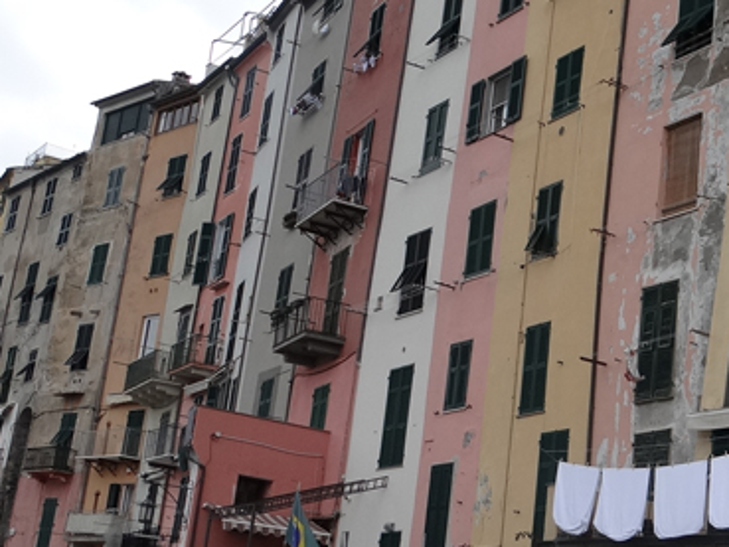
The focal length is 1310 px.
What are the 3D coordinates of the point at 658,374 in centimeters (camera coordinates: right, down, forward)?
(493, 169, 2151)

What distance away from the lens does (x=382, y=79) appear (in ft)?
113

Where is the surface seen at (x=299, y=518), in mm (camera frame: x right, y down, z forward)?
(-1260, 4832, 25994)

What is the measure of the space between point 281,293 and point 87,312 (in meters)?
13.8

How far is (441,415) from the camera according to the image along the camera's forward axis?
27151 mm

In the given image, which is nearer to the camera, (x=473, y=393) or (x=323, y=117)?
(x=473, y=393)

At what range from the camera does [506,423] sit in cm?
2503

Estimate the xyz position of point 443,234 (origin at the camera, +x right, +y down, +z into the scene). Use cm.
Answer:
(178, -88, 2922)

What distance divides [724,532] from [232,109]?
2976 cm

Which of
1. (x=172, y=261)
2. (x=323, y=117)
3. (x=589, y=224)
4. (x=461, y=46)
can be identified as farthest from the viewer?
(x=172, y=261)

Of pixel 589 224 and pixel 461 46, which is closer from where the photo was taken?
pixel 589 224

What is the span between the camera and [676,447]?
20638 millimetres

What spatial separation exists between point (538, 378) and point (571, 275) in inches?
80.9

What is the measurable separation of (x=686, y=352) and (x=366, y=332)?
11369 mm

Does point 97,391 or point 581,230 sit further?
point 97,391

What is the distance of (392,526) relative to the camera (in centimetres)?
2779

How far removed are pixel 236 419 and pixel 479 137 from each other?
898 centimetres

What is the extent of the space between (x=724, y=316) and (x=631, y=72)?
633cm

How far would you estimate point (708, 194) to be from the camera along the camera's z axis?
21.7m

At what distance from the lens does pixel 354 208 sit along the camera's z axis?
3232 centimetres

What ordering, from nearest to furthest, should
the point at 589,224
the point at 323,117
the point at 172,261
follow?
1. the point at 589,224
2. the point at 323,117
3. the point at 172,261

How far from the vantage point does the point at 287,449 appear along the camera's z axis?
104 ft

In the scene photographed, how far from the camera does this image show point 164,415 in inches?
1608
